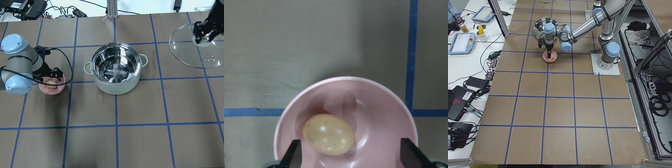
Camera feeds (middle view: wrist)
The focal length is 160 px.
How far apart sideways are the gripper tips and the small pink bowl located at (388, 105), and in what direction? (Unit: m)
right 0.040m
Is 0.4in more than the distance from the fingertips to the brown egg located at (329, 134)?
no
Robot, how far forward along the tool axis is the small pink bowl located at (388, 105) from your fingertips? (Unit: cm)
0.7cm
